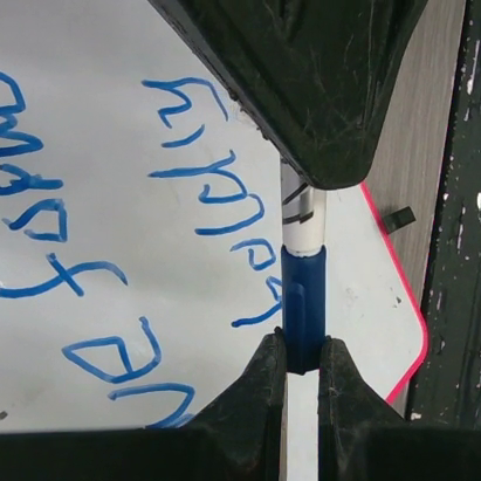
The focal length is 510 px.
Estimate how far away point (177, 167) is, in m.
0.270
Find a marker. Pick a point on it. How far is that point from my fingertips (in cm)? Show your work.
Where the fingertips would meet: at (300, 344), depth ~ 14.9 cm
Marker: at (303, 199), depth ~ 10.8 cm
Forward = object depth - fingertip depth = 10.8 - 14.9 = -4.1 cm
Right of the fingertips ~ 0.1 cm
Down from the fingertips ~ -3.6 cm
Straight-line distance = sqrt(forward**2 + right**2 + down**2) = sqrt((-4.1)**2 + 0.1**2 + (-3.6)**2) = 5.5 cm
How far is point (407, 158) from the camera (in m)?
0.412
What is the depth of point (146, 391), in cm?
23.7
